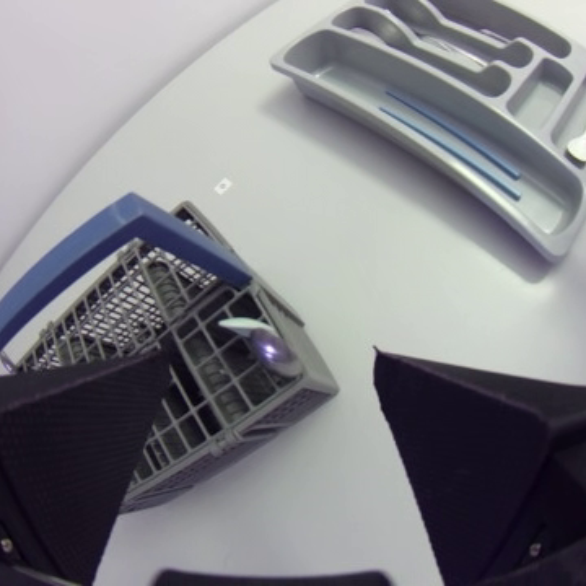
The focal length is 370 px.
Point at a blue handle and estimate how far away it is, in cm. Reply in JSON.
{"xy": [132, 218], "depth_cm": 12.9}
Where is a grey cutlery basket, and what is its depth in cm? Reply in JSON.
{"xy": [153, 306], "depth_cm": 22.6}
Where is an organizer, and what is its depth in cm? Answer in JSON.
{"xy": [419, 64], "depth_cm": 30.7}
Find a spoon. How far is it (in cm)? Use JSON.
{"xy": [274, 352], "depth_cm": 16.9}
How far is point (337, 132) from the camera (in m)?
0.375
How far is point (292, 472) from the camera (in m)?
0.265
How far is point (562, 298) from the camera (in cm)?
23.6
